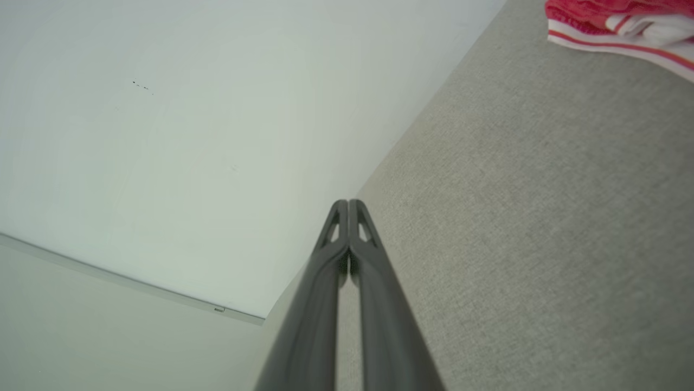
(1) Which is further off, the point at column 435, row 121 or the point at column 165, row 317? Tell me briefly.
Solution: The point at column 165, row 317.
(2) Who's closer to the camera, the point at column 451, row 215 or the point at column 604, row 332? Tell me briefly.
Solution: The point at column 604, row 332 is closer.
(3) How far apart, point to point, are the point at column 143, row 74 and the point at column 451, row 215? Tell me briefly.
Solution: About 69.8 centimeters.
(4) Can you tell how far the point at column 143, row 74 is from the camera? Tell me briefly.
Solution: The camera is 57.4 centimeters from the point at column 143, row 74.
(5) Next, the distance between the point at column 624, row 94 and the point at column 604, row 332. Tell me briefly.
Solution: Best guess: 14.0 centimeters.
